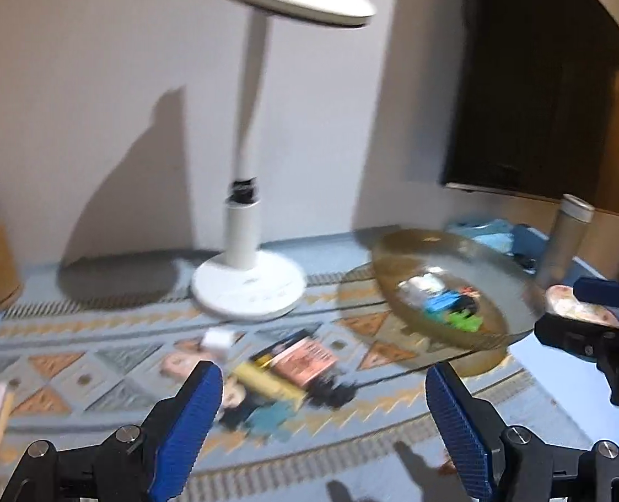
Point (165,338) — depth? The depth is 14.4 in.
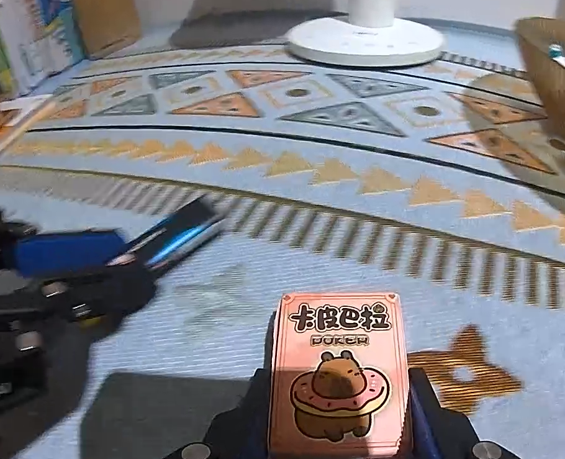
Point (469,366) — depth? The depth is 4.7 in.
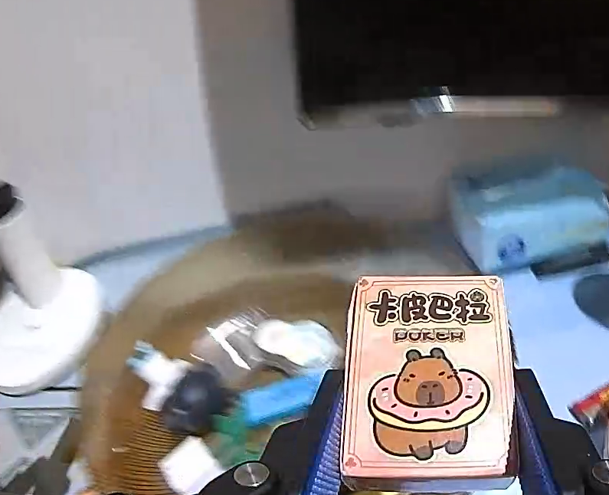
Point (37,278) — depth? The depth is 16.4 in.
